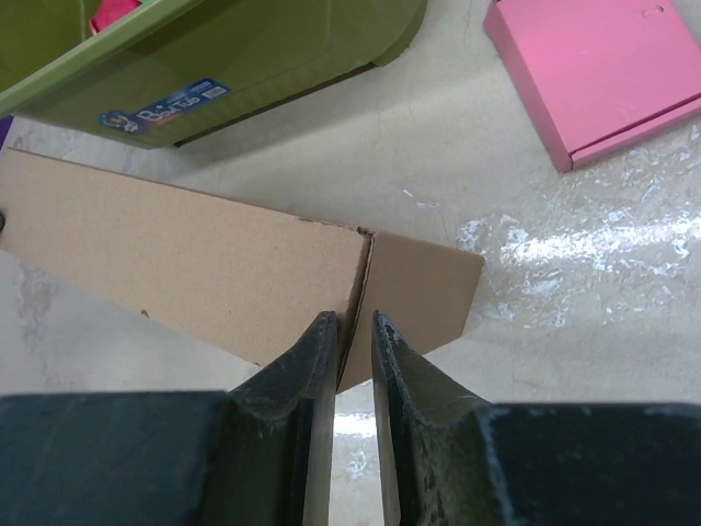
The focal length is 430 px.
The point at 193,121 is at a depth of 38.0 cm.
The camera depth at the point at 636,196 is 26.6 cm.
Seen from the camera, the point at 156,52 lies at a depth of 27.1 cm.
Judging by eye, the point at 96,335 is 50.3 cm from the camera.
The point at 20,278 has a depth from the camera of 58.7 cm.
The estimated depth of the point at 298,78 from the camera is 33.4 cm.
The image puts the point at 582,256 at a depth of 27.8 cm.
